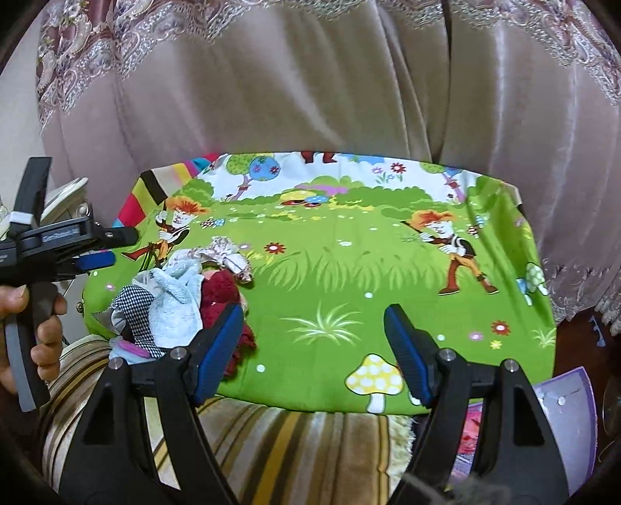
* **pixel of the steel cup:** No steel cup in this image
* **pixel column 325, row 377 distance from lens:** 0.24 m
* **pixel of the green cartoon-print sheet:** column 349, row 279
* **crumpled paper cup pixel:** No crumpled paper cup in this image
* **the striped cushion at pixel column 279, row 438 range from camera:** 0.14 m
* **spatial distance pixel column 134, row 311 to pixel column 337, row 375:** 0.26 m
